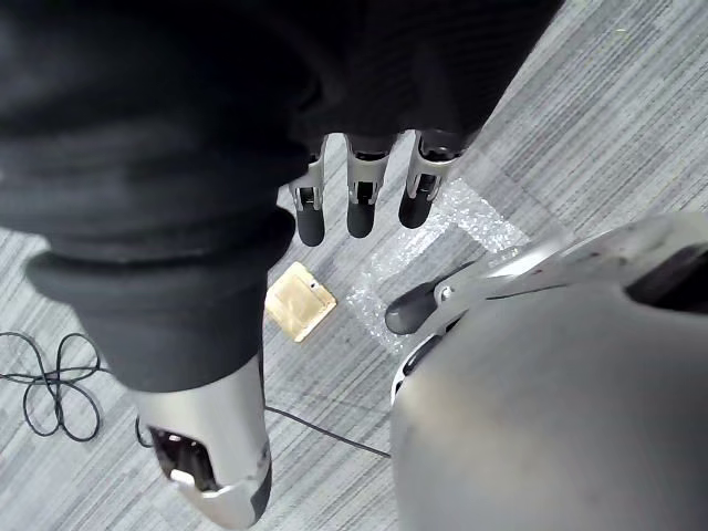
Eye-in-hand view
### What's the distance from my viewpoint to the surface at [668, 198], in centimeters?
~53.6 centimeters

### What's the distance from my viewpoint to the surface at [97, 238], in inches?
~1.8 inches

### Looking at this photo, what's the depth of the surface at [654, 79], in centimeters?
~53.9 centimeters

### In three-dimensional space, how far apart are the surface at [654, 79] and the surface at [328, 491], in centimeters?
~90.1 centimeters

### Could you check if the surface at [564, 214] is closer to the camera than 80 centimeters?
Yes

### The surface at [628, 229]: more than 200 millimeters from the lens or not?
No

